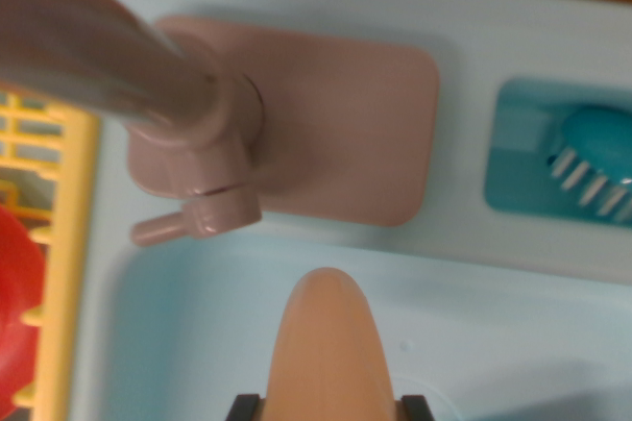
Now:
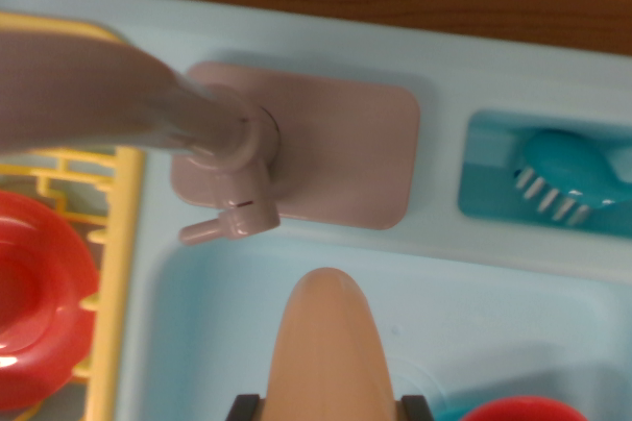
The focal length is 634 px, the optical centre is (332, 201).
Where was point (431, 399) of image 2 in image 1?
out of view
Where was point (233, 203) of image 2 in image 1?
[198, 191]
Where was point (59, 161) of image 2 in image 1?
[6, 145]
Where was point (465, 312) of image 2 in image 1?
[487, 324]
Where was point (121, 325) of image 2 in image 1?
[71, 344]
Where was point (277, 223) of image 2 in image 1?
[258, 218]
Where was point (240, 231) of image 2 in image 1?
[208, 228]
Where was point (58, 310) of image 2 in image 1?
[9, 322]
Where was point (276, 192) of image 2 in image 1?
[260, 179]
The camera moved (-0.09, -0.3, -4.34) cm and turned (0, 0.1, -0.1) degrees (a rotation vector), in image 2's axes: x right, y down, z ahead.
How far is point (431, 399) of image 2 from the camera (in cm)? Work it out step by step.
Match in image 1: out of view, so can't triangulate
Depth by eye ≈ 29.7 cm
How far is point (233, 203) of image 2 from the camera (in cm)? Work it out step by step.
Match in image 1: (198, 191)
Lens distortion: small
With the camera's turn undone = (198, 191) rotated by (0, -0.1, 0.1) degrees = (197, 191)
Shift in x = 197 - 233 = -36 px
Pixels from centre = 197 - 332 = -135 px
Depth = (focal length · move right - pixels from centre · move ahead) / shift = (634 · (-0.09) - (-135) · (-4.34)) / (-36) = (-57.06 - 585.9) / (-36) = -642.96 / (-36) = 17.9 cm
